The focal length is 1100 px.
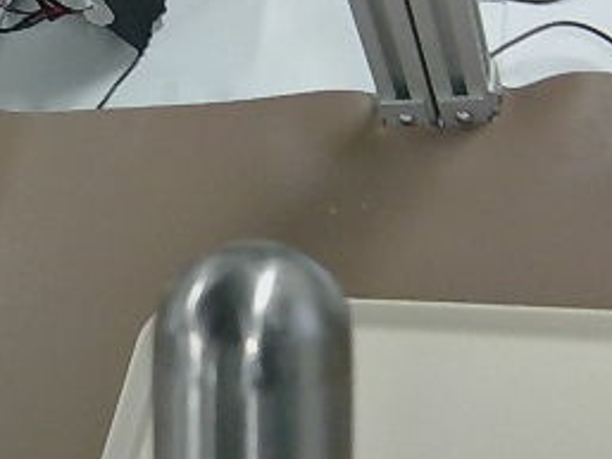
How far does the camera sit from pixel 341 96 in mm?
698

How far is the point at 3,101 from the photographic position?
95.7 cm

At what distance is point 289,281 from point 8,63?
3.056 ft

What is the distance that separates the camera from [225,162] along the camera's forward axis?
698mm

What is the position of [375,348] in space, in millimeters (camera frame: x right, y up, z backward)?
(35, -61, -594)

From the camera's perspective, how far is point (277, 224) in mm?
658

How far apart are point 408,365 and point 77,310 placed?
20.5 cm

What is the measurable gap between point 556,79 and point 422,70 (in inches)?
3.30

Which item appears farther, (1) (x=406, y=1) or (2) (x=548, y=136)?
(2) (x=548, y=136)

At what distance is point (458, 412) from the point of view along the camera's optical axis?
1.848ft

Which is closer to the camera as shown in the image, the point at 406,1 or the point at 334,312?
the point at 334,312

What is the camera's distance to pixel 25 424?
2.046 feet

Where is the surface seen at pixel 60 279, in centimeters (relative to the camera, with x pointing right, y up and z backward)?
(-15.2, -3.2, -67.8)

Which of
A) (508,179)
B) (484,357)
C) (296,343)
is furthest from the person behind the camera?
(508,179)

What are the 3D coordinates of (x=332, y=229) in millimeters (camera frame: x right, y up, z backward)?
(15, 0, -646)

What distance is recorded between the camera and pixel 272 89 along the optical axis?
2.886 ft

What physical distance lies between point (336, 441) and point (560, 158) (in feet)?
1.78

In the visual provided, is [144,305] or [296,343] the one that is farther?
[144,305]

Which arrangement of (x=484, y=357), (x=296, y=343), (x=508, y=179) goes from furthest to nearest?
(x=508, y=179) > (x=484, y=357) > (x=296, y=343)

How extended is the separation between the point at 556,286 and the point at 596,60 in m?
0.27

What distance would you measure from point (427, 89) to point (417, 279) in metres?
0.11

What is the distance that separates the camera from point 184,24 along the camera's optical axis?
954 millimetres

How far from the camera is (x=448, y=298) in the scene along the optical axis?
60.1cm
